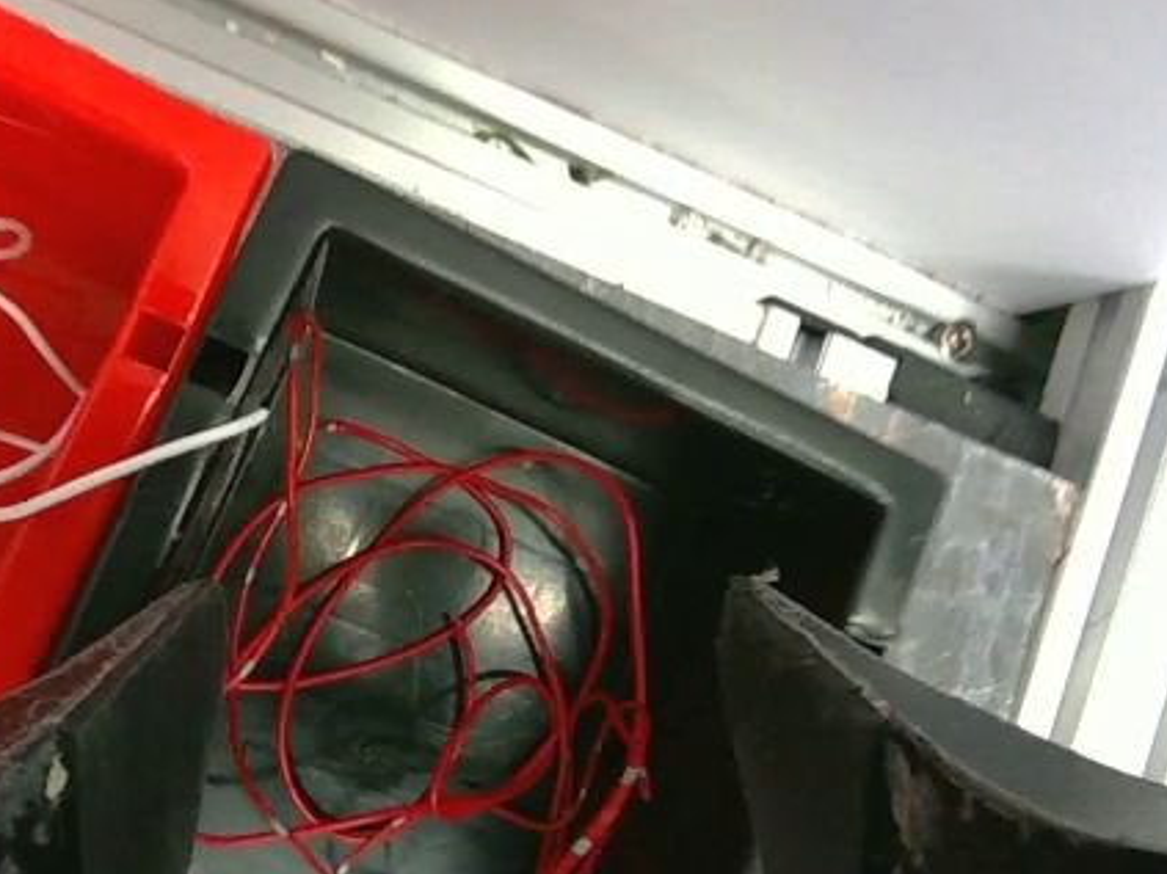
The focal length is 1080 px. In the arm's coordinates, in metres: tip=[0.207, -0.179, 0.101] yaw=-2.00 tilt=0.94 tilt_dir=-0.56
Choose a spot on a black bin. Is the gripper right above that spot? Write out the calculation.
Black bin: at (823, 467)
Spot straight below the gripper: (402, 585)
Error right in the picture ~ 0.061 m
Error up in the picture ~ 0.021 m
Picture right, in the arm's axes = (cos(yaw), sin(yaw)) = (cos(-2.00), sin(-2.00)) = (-0.416, -0.909)
Picture up, in the arm's axes = (-sin(yaw), cos(yaw)) = (0.909, -0.416)
Move = error right * picture right + error up * picture up = 0.061 * (-0.416, -0.909) + 0.021 * (0.909, -0.416) = (-0.006, -0.064) m
Goal = tip + move = (0.207, -0.179) + (-0.006, -0.064) = (0.201, -0.243) m
Length of the move = sqrt((-0.006)**2 + (-0.064)**2) = 0.064 m
Lined up (within 0.02 m)? 0.064 >= 0.02, so no
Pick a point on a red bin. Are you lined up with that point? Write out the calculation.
Red bin: at (23, 119)
Spot straight below the gripper: (402, 585)
Error right in the picture ~ -0.066 m
Error up in the picture ~ 0.077 m
Picture right, in the arm's axes = (cos(yaw), sin(yaw)) = (cos(-2.00), sin(-2.00)) = (-0.416, -0.909)
Picture up, in the arm's axes = (-sin(yaw), cos(yaw)) = (0.909, -0.416)
Move = error right * picture right + error up * picture up = -0.066 * (-0.416, -0.909) + 0.077 * (0.909, -0.416) = (0.097, 0.028) m
Goal = tip + move = (0.207, -0.179) + (0.097, 0.028) = (0.304, -0.151) m
Length of the move = sqrt(0.097**2 + 0.028**2) = 0.101 m
Lined up (within 0.02 m)? 0.101 >= 0.02, so no
